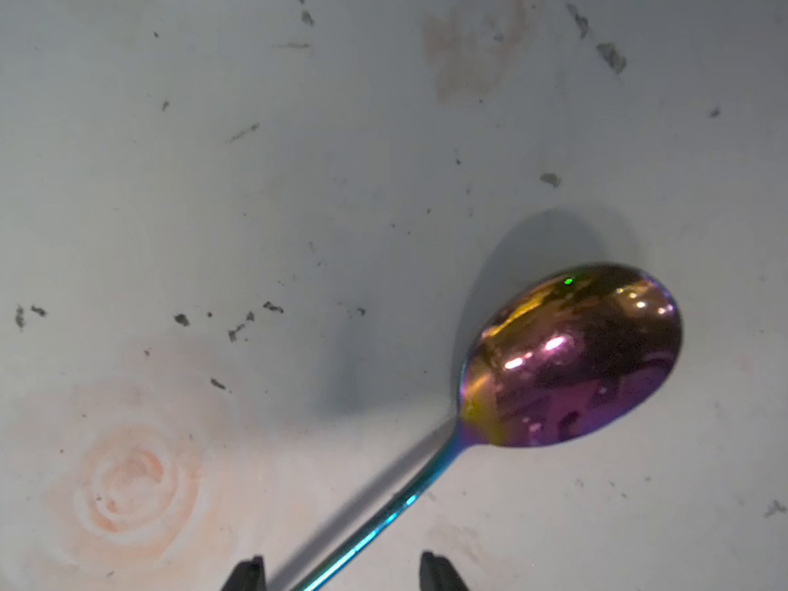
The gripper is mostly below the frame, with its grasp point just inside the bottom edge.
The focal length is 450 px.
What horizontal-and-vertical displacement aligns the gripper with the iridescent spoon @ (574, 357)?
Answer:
5.9 cm to the right and 3.0 cm up
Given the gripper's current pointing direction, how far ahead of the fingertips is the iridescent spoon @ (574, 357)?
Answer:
3.3 cm
